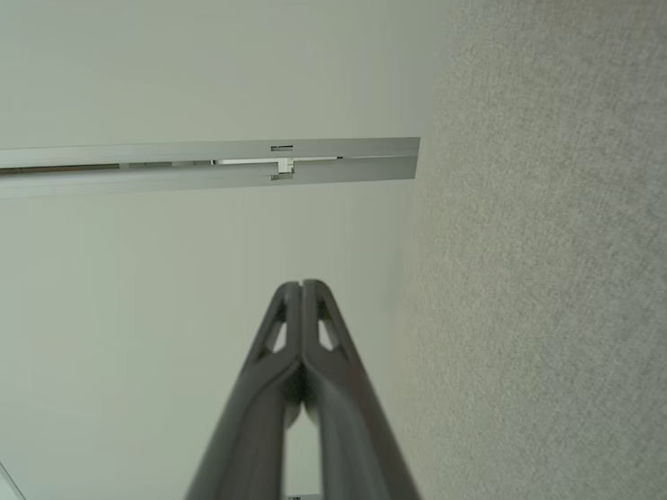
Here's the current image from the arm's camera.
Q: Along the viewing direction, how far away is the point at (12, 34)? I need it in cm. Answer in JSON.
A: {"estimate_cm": 57.8}
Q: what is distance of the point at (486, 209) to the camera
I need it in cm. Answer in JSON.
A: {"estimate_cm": 27.5}
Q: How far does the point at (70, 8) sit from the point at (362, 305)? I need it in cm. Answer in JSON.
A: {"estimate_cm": 70.4}
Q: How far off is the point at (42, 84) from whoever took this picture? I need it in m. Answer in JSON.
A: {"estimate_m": 0.617}
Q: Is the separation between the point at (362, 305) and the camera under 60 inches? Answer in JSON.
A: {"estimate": true}
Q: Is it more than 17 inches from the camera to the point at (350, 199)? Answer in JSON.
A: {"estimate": true}
